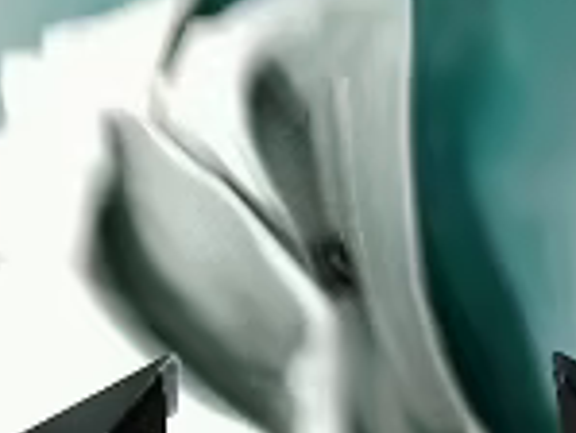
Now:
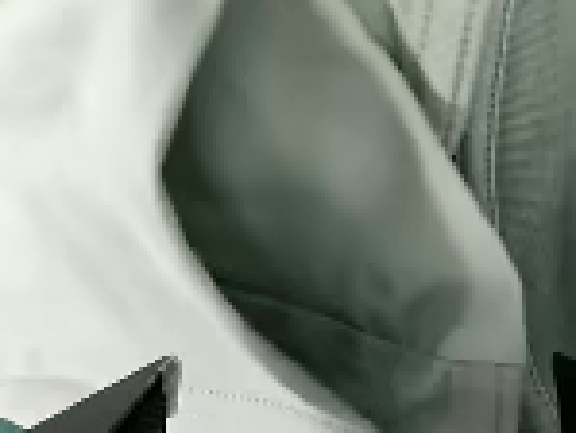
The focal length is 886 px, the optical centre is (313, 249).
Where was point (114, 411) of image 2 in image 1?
on the gripper
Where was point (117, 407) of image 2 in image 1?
on the gripper
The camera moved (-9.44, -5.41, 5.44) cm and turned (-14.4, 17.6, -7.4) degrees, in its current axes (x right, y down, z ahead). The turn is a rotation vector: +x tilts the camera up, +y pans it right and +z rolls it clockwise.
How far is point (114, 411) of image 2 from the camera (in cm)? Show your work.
Match in image 1: it moves with the camera, so can't triangulate
Depth by eye ≈ 13.9 cm
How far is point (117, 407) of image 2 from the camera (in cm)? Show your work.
Match in image 1: it moves with the camera, so can't triangulate
Depth by eye ≈ 14.1 cm
